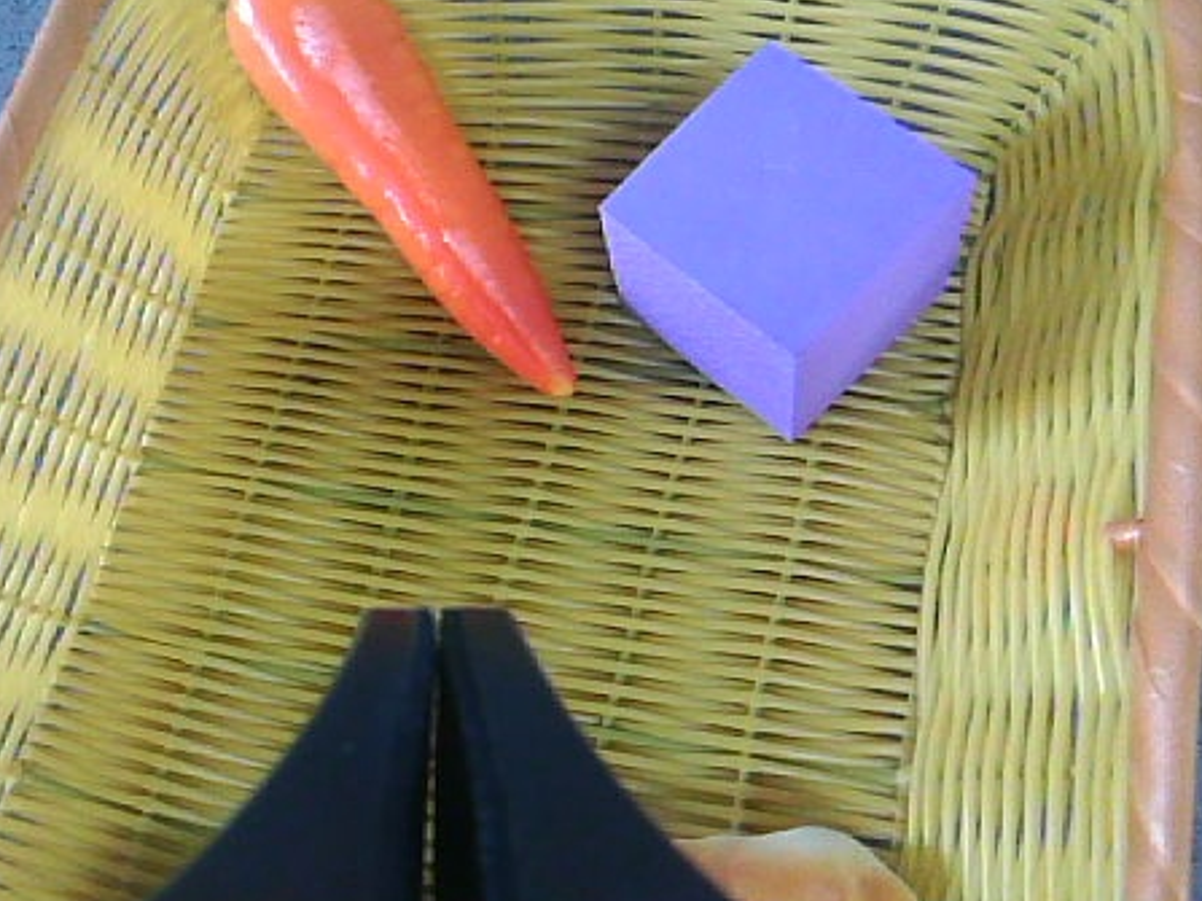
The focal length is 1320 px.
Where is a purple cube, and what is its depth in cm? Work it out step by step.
Pixel: (786, 227)
Opposite edges: (674, 345), (897, 123)
Apparent size = √((897 − 674)² + (345 − 123)²) = 315 px
True size ≈ 7.6 cm
Distance = focal length × true size / apparent size = 1320 × 7.6 / 315 = 31.8 cm
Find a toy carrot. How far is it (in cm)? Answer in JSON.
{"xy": [326, 49], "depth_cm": 34.3}
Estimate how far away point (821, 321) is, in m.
0.29
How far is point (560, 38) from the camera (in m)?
0.38
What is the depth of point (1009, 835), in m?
0.28
